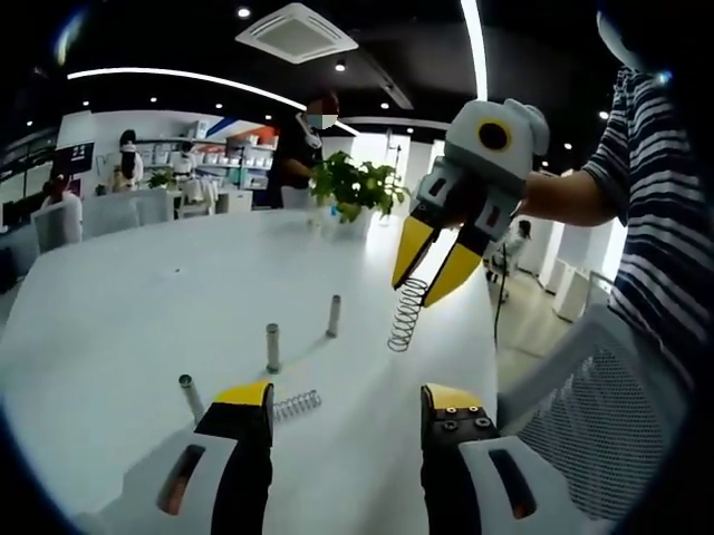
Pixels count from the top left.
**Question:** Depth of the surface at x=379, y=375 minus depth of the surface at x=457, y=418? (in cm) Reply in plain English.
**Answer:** Seen from the camera, the surface at x=379, y=375 lies further off than the surface at x=457, y=418 by about 17.8 cm.

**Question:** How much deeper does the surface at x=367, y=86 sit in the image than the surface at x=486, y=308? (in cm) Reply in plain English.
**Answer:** The depth gap between the surface at x=486, y=308 and the farther surface at x=367, y=86 is 290.4 cm.

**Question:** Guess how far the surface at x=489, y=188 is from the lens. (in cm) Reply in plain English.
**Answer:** As far as I can tell, the surface at x=489, y=188 is 16.5 cm from the camera.

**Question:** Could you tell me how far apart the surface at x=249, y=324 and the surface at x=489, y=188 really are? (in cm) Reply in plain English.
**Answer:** A string stretched from the surface at x=249, y=324 to the surface at x=489, y=188 would measure 31.7 cm.

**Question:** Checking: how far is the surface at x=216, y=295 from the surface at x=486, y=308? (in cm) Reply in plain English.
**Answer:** The 3D distance between the surface at x=216, y=295 and the surface at x=486, y=308 comes to 53.4 cm.

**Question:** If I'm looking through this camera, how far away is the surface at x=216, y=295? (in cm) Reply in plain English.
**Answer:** The surface at x=216, y=295 has a depth from the camera of 34.1 cm.

